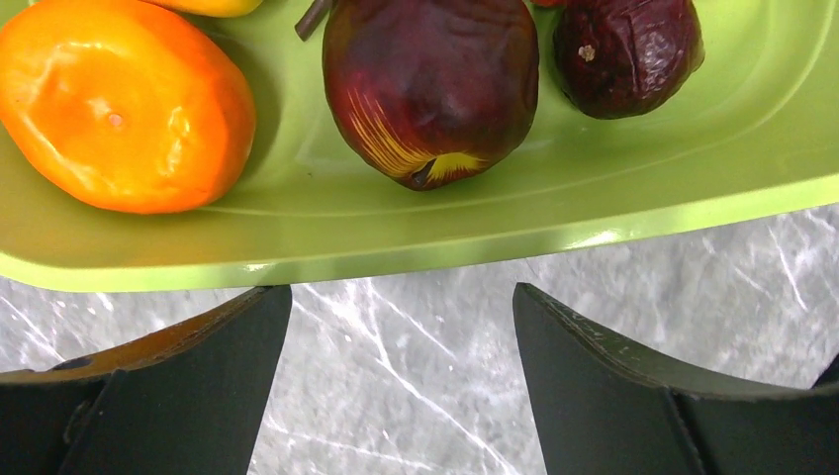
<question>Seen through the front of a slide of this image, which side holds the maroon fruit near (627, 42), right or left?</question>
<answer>Right.</answer>
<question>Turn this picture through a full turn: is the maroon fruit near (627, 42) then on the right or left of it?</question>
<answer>Right.</answer>
